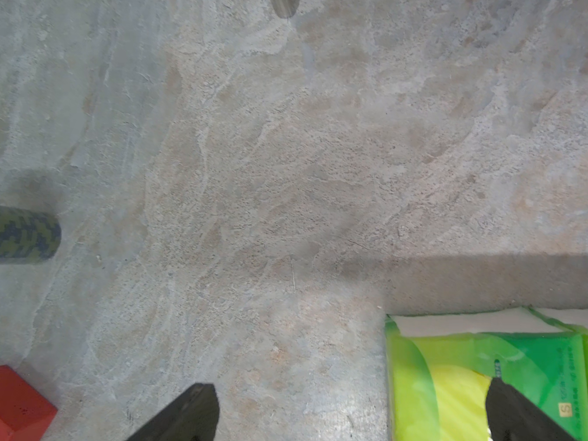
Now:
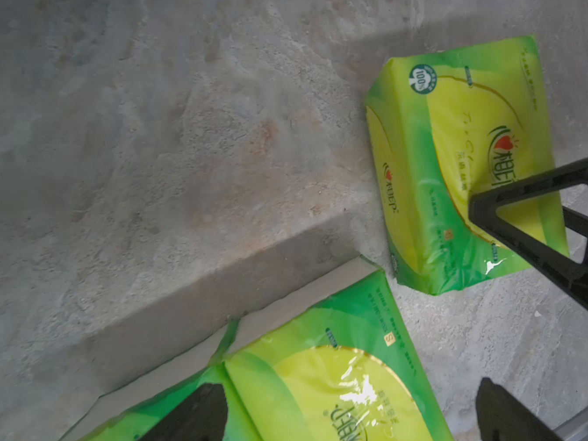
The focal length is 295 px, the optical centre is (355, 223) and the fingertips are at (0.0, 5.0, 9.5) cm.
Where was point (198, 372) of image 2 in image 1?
[559, 332]
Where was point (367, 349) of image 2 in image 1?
out of view
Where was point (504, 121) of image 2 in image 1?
out of view
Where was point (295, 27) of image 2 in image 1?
out of view
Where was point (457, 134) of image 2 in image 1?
out of view
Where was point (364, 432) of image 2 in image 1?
out of view
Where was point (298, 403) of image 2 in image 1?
out of view
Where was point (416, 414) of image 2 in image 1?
out of view
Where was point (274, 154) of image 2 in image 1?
out of view
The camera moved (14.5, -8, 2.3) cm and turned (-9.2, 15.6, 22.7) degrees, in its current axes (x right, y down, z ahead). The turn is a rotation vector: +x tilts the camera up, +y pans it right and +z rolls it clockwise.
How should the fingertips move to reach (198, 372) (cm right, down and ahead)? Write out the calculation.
Same point in image 1: (559, 332)
Lens distortion: small
With the camera's turn undone = (559, 332) rotated by (9.2, -15.6, -22.7) degrees = (468, 213)
Shift in x = 468 − 198 = 270 px
Pixels from centre = 468 − 355 = 113 px
Depth = (focal length × move right − pixels from centre × move ahead) / shift = (295 × 14.5 − 113 × 2.3) / 270 = (4277.5 − 259.9) / 270 = 4017.6 / 270 = 14.9 cm
Right of the camera ≈ -7.9 cm
Down from the camera ≈ 7.0 cm
Offset = (right, down, depth) − fingertips = (-7.9, 7.0, 14.9) − (0.0, 5.0, 9.5) = (-7.9, 2.0, 5.4) cm
Between the fingers? no
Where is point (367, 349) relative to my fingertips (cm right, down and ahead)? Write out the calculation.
Same point in image 1: out of view, so can't triangulate
Estimated depth ≈ 16.1 cm
Right of the camera ≈ 0.7 cm
Down from the camera ≈ 6.4 cm
Offset = (right, down, depth) − fingertips = (0.7, 6.4, 16.1) − (0.0, 5.0, 9.5) = (0.7, 1.4, 6.6) cm
Between the fingers? no
